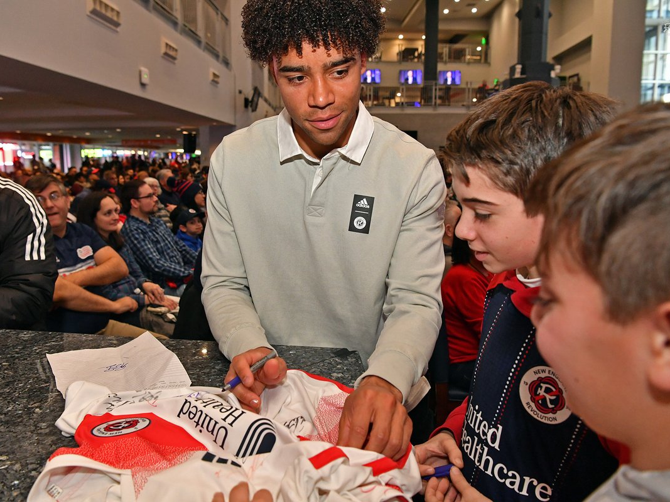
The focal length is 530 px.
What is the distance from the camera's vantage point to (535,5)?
972 centimetres

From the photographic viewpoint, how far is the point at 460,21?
2999 centimetres

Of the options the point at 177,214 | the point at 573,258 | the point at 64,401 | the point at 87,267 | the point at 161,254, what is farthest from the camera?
the point at 177,214

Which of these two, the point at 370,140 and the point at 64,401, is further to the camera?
the point at 370,140

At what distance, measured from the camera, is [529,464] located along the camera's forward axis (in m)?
1.06

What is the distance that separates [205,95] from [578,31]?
13598 mm

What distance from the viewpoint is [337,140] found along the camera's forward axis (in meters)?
1.53

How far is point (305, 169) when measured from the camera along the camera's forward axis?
5.05 feet

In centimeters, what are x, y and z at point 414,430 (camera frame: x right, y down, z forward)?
(21, 48, 143)

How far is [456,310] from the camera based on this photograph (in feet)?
9.11

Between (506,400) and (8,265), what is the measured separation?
5.62 feet

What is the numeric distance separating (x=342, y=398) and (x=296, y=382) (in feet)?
0.34

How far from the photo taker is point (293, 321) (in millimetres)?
1552

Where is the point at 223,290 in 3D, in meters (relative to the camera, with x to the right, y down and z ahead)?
(-0.32, 0.11, 1.51)

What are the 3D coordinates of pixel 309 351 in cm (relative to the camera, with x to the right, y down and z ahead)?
(-7, 26, 139)

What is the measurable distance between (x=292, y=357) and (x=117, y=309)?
242 centimetres

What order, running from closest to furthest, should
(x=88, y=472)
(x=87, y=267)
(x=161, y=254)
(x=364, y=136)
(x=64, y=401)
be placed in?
(x=88, y=472)
(x=64, y=401)
(x=364, y=136)
(x=87, y=267)
(x=161, y=254)

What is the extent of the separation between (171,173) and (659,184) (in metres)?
10.5

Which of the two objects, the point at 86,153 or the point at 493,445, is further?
the point at 86,153

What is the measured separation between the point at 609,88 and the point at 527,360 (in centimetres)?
1623

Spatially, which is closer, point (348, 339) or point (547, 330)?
point (547, 330)

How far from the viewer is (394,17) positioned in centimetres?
2933

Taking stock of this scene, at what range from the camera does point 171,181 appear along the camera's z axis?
28.5ft
